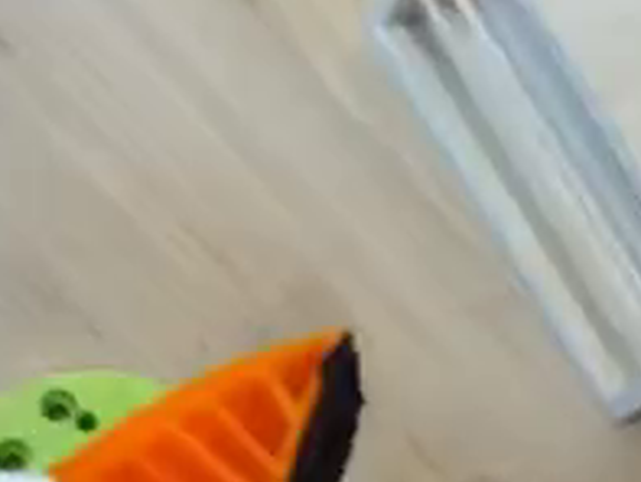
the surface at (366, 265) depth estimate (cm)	43.5
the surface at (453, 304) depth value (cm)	43.8
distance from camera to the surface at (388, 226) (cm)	44.4
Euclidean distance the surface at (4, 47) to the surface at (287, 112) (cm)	9.4
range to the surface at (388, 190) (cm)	45.0
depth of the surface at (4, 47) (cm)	43.6
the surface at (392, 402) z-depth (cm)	41.6
